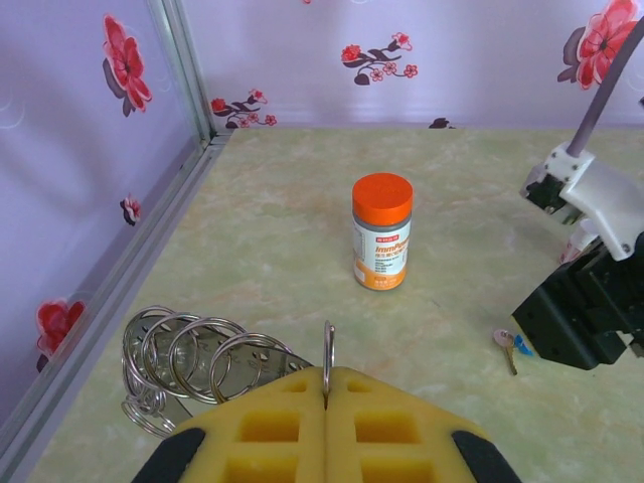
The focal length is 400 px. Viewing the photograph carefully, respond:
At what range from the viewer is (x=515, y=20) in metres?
0.531

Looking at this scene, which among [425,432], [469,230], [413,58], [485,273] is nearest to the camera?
[425,432]

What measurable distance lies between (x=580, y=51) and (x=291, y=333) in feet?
1.808

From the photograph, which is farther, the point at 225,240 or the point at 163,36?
the point at 163,36

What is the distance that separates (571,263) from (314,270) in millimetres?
241

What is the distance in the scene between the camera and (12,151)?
370 millimetres

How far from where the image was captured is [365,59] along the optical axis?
1.958 ft

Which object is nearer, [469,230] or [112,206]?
[469,230]

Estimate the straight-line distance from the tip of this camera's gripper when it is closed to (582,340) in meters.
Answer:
0.229

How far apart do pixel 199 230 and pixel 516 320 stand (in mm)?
359

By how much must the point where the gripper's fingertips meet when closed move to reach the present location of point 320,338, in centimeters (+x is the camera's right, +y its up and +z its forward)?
(-0.3, -5.9, 26.7)

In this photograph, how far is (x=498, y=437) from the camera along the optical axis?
0.951 feet

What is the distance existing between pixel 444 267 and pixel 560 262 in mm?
118

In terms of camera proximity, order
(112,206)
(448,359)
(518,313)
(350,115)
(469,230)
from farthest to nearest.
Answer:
(350,115), (112,206), (469,230), (448,359), (518,313)

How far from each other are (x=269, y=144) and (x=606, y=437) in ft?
1.757

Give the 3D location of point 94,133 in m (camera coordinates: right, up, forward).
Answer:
(-0.273, 0.129, 0.470)

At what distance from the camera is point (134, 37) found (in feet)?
1.739

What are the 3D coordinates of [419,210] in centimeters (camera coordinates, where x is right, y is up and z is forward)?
(11.8, 3.7, 48.1)

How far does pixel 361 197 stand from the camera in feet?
1.092

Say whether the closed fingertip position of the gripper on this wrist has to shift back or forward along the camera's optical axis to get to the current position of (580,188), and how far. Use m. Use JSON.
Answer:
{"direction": "forward", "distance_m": 0.141}

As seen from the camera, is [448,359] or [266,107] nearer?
[448,359]

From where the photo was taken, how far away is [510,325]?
14.04 inches

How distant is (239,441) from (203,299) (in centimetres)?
35.7

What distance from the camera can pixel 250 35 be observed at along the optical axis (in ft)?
1.963

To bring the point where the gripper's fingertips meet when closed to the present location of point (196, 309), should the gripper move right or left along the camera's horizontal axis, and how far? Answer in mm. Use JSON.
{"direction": "left", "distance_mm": 127}

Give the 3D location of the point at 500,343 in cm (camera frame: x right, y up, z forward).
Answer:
(15.6, -8.9, 34.3)

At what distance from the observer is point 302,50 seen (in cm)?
60.2
